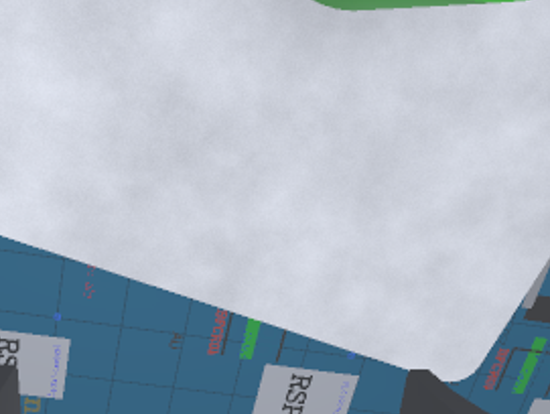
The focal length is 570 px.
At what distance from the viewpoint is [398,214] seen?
0.287 meters

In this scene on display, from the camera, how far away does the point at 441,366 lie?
321mm

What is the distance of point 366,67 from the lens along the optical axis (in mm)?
262

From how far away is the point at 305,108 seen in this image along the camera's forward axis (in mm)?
261

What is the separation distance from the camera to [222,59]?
24.6 centimetres

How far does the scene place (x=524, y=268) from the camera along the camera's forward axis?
0.312 m
